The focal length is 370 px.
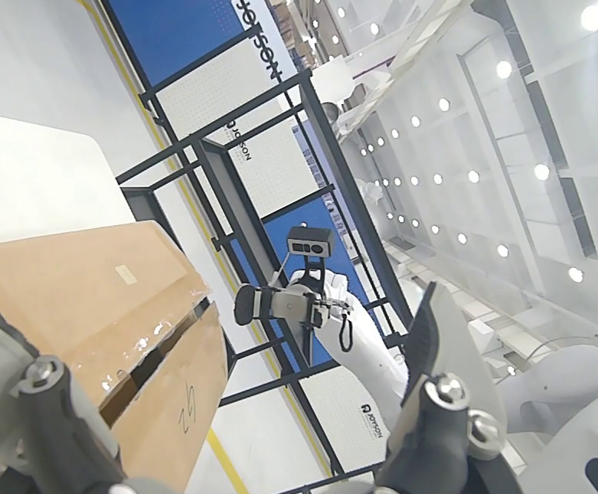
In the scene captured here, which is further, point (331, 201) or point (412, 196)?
point (412, 196)

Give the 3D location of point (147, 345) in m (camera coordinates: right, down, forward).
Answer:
(-0.118, 0.077, 0.270)

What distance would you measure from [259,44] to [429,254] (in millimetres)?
5002

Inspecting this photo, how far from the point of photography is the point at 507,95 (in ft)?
18.276

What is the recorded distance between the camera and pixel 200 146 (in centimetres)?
100.6

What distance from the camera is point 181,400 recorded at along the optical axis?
12.21 inches

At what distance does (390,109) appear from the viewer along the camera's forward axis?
658.7 cm

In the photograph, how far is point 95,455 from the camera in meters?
0.062

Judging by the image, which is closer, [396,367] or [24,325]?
[24,325]

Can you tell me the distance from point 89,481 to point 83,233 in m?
0.280

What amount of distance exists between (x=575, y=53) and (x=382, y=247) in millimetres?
5159

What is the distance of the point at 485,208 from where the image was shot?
262.35 inches

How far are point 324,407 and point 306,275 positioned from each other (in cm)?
300.6

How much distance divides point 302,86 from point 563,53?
5.286m

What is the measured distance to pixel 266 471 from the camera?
2.259 metres

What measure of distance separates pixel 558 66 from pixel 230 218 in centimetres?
548.7

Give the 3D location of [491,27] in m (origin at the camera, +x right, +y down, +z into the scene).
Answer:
(2.670, -3.046, 5.467)

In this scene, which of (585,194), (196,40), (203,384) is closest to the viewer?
(203,384)

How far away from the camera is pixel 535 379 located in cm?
59.0

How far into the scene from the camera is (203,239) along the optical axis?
10.363 ft

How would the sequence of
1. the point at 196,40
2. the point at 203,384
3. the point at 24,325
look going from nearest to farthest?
the point at 24,325 < the point at 203,384 < the point at 196,40

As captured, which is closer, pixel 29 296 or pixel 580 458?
pixel 29 296

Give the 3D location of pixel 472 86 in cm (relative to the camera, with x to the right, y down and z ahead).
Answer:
(257.5, -237.7, 587.3)
